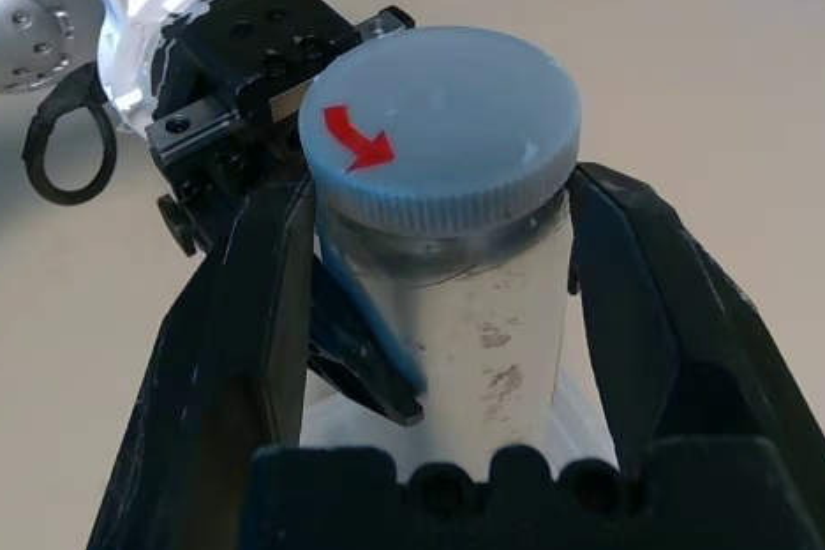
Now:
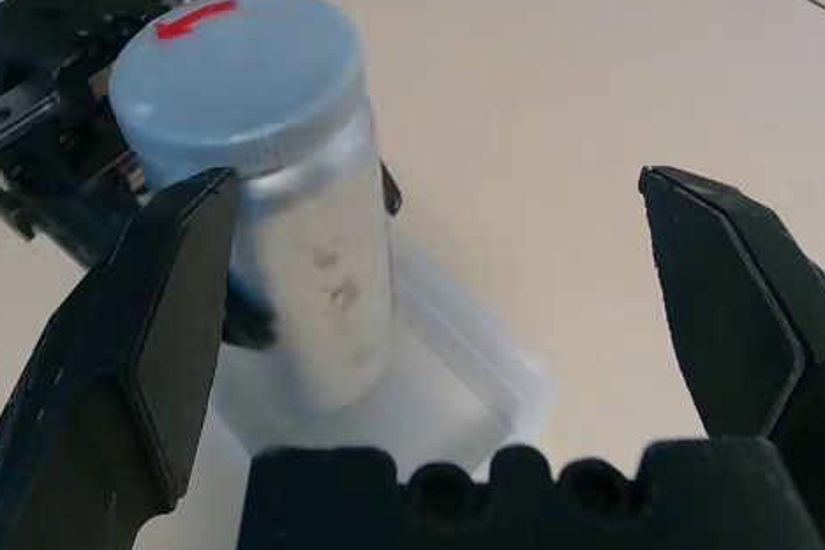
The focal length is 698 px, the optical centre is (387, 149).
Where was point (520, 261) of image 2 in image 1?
hidden
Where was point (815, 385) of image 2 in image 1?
on the gripper
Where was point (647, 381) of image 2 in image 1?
out of view
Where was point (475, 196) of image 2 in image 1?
hidden
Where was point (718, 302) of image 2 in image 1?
on the gripper
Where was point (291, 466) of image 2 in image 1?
on the gripper
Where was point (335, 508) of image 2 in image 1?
on the gripper
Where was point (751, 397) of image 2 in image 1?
on the gripper
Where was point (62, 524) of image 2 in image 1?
on the gripper
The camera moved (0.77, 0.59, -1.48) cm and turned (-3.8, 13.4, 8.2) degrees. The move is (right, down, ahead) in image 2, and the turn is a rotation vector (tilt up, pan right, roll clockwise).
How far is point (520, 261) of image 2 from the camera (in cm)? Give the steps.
Match in image 1: hidden, so can't triangulate
Depth ≈ 31.3 cm
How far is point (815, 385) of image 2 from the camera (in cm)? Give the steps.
Match in image 1: it moves with the camera, so can't triangulate
Depth ≈ 7.4 cm
